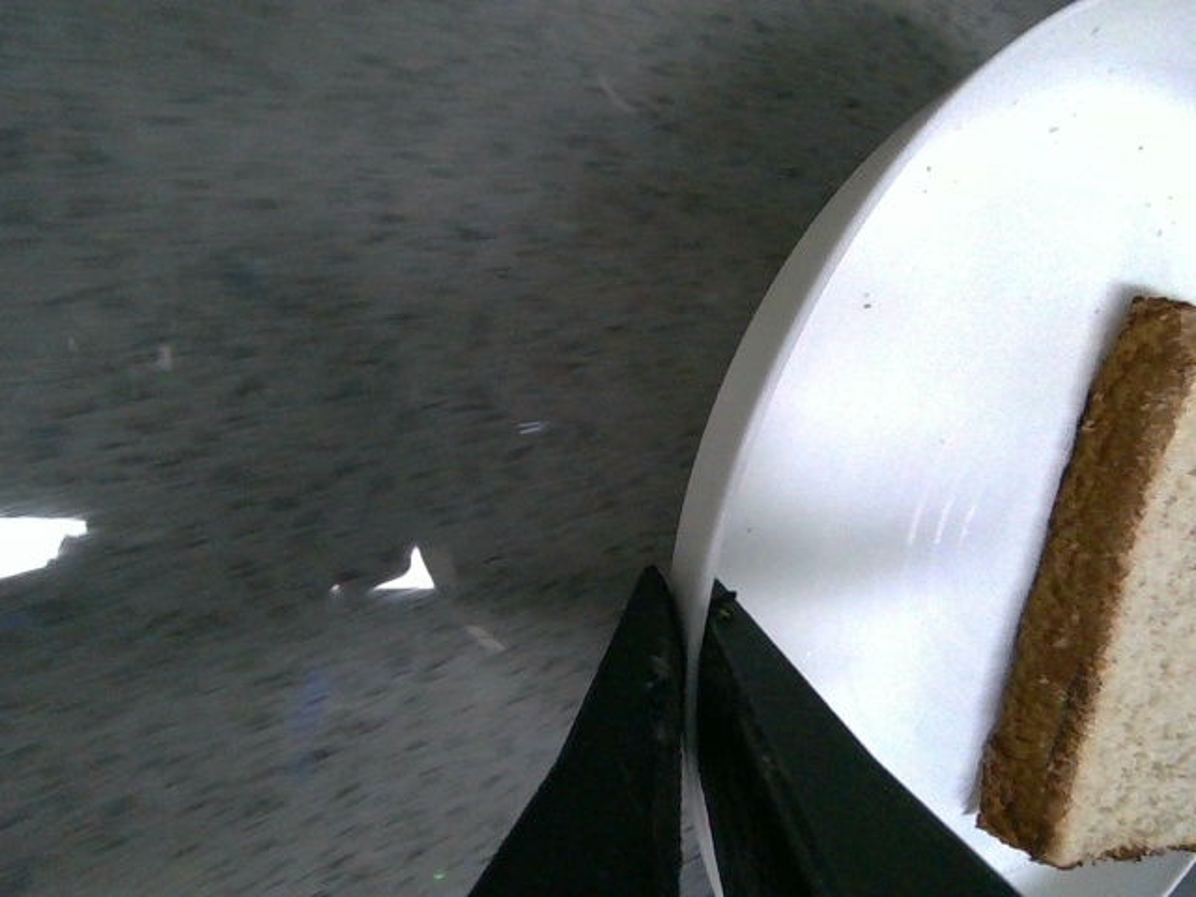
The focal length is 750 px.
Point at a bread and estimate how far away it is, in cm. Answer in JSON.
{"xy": [1103, 617], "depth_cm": 13.9}
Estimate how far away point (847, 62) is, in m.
0.171
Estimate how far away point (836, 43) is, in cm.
16.8
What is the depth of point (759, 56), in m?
0.159
